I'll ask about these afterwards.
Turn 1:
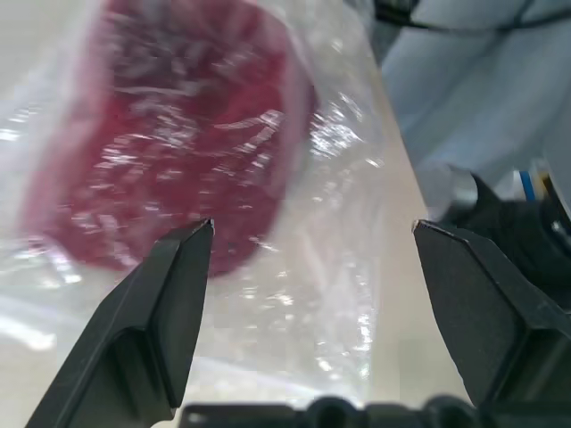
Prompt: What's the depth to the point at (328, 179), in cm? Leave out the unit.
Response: 22.4

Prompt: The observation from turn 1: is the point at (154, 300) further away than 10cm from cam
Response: no

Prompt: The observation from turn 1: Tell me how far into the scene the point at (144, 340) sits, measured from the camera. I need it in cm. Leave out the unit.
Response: 6.0

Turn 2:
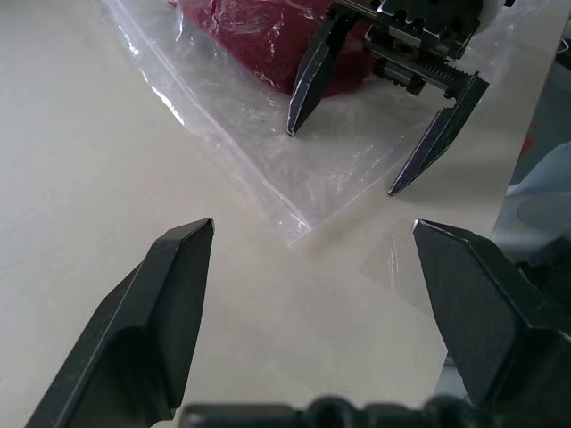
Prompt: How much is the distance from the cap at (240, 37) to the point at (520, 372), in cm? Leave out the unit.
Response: 21.3

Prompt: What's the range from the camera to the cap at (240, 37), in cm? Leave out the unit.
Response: 21.0

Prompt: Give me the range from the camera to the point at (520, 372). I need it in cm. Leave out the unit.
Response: 6.2

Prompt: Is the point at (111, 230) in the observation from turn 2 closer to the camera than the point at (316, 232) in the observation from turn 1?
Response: yes

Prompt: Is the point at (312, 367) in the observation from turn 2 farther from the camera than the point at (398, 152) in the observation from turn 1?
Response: no

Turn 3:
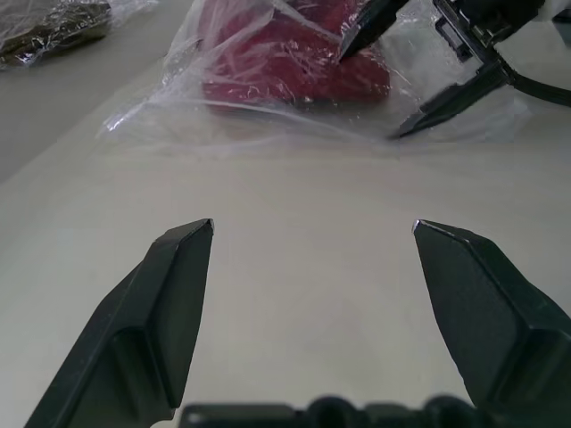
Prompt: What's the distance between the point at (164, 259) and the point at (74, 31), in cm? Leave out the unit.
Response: 39.5

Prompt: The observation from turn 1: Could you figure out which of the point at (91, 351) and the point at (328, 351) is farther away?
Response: point at (328, 351)

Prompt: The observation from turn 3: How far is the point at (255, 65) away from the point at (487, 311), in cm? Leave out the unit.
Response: 23.4

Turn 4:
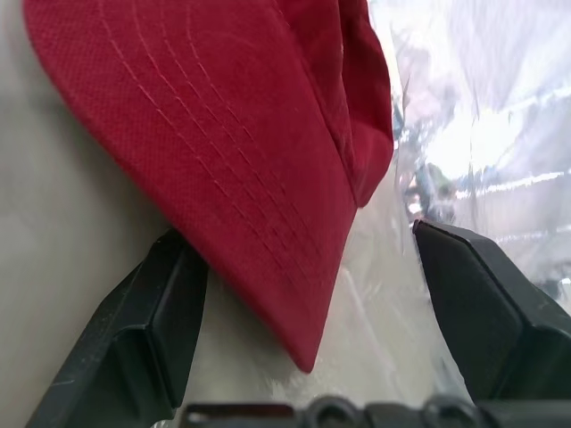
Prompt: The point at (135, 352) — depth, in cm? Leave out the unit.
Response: 6.1

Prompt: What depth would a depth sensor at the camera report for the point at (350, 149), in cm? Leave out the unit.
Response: 15.1

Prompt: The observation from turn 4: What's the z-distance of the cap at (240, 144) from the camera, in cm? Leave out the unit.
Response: 8.3

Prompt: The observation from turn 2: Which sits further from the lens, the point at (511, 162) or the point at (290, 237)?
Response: point at (511, 162)

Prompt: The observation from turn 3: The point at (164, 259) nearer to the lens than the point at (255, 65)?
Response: yes

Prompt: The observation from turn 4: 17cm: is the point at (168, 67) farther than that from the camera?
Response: no

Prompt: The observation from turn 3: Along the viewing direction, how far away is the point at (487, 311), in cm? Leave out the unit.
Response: 6.8

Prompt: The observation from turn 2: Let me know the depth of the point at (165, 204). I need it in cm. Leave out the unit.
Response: 18.4

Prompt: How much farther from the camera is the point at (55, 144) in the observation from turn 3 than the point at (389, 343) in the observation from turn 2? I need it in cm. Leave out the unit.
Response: 10.8

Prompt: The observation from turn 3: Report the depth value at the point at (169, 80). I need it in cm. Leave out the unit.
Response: 28.4

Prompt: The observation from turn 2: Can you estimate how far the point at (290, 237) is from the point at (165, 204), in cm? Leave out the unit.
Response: 6.7

